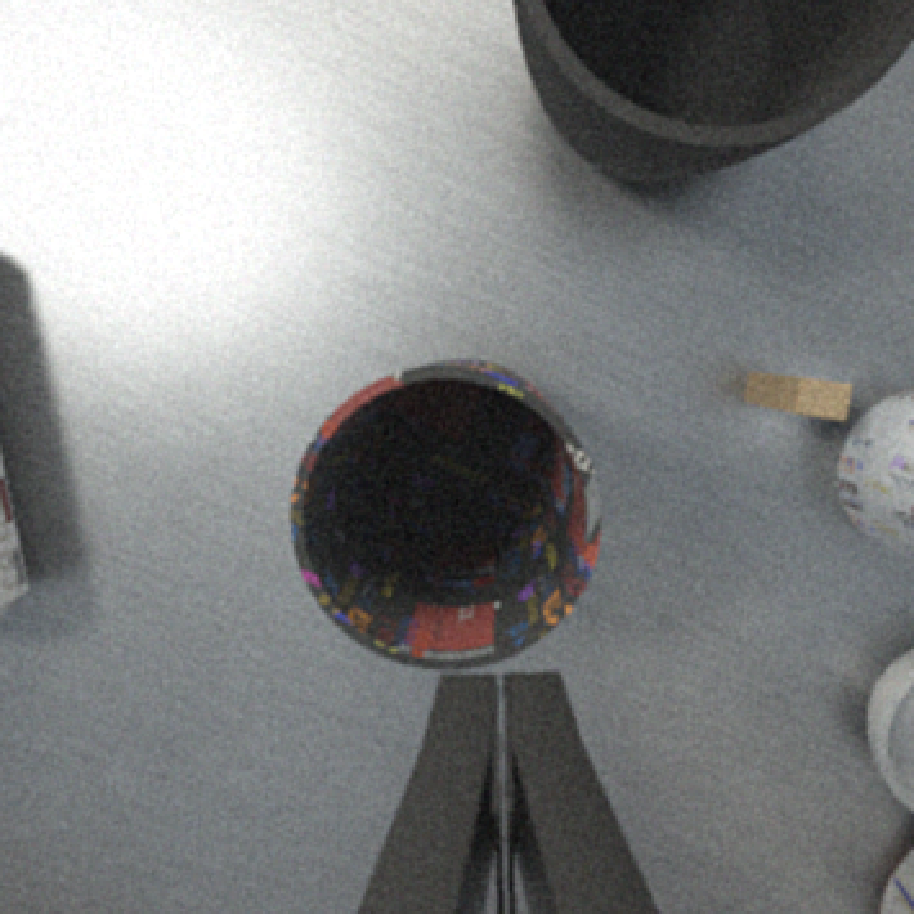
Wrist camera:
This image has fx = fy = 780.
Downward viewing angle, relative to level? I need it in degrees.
81°

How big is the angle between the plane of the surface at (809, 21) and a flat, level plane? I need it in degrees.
82°

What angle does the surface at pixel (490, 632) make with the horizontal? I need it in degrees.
90°

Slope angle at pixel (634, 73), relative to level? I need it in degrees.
0°

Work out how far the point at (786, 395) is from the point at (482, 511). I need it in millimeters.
114 mm

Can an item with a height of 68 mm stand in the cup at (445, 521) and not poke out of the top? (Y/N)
Y

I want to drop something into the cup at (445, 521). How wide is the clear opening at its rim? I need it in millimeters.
68 mm

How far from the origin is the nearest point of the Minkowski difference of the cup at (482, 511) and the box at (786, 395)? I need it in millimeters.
68 mm

